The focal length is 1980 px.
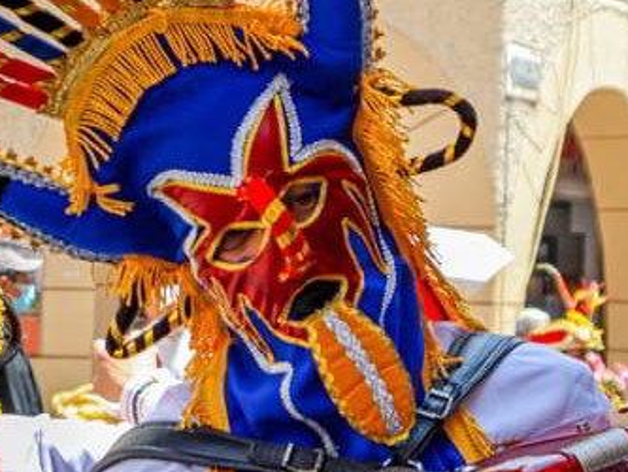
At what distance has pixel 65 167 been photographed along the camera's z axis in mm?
3161

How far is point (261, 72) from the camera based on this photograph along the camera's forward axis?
124 inches

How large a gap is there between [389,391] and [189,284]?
0.40 m

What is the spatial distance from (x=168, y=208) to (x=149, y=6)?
323 mm

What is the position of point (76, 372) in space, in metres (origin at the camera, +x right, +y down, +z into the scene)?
(-1.63, 0.94, 13.51)

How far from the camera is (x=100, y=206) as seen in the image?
3.16 m

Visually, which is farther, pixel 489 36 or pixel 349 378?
pixel 489 36

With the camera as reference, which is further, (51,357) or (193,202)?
(51,357)

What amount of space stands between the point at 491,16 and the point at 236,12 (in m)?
9.40

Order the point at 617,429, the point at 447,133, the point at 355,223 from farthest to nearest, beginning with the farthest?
the point at 447,133, the point at 355,223, the point at 617,429

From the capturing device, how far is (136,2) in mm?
3168

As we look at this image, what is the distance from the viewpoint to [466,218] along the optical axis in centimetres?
1259

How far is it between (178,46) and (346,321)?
517mm

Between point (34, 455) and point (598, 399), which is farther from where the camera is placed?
point (34, 455)

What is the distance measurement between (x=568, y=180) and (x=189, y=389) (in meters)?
15.5

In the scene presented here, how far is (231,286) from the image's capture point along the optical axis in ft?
10.2

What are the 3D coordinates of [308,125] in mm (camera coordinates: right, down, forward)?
(-9, -174, 3136)

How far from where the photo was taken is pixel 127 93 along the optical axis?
3.14m

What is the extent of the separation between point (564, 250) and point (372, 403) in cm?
1553

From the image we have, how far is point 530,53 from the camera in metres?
12.8

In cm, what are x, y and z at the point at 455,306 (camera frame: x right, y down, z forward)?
(24, 12, 336)

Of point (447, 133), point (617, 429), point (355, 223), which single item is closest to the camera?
point (617, 429)

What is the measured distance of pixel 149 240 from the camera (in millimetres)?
3212
